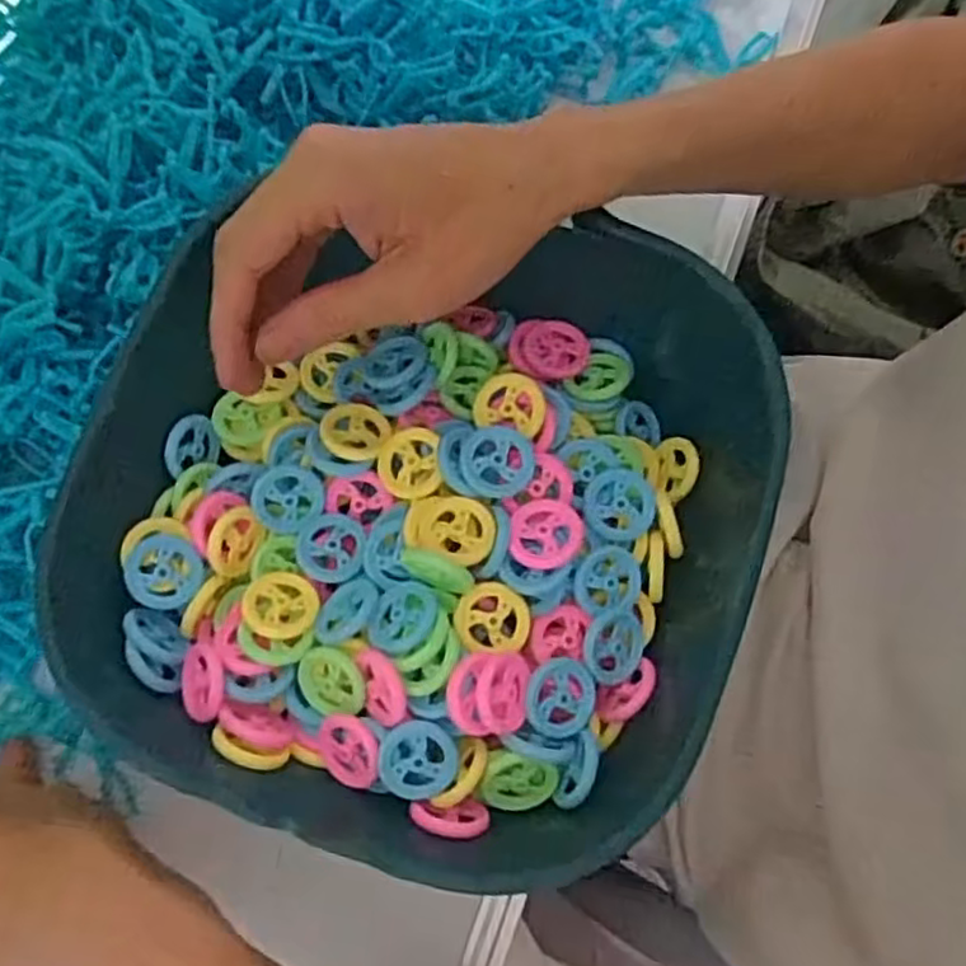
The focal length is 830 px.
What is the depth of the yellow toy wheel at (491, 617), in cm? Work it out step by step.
Endpoints: (453, 617), (531, 618)
Physical span: about 3.0 cm
Apparent span = sqrt((531 - 453)^2 + (618 - 617)^2) = 78 px
Distance = focal length * physical span / apparent span = 830 * 3.0 / 78 = 31.9 cm
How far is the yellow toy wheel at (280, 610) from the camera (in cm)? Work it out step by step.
Endpoints: (240, 606), (320, 606)
Physical span: about 3.2 cm
Apparent span = 320 - 240 = 80 px
Distance = focal length * physical span / apparent span = 830 * 3.2 / 80 = 33.2 cm
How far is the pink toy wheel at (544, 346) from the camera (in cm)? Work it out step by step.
Endpoints: (508, 350), (590, 350)
Physical span: about 3.7 cm
Apparent span = 590 - 508 = 82 px
Distance = focal length * physical span / apparent span = 830 * 3.7 / 82 = 37.5 cm
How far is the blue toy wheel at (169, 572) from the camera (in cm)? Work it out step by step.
Endpoints: (122, 571), (206, 571)
Physical span: about 3.4 cm
Apparent span = 206 - 122 = 84 px
Distance = focal length * physical span / apparent span = 830 * 3.4 / 84 = 33.6 cm
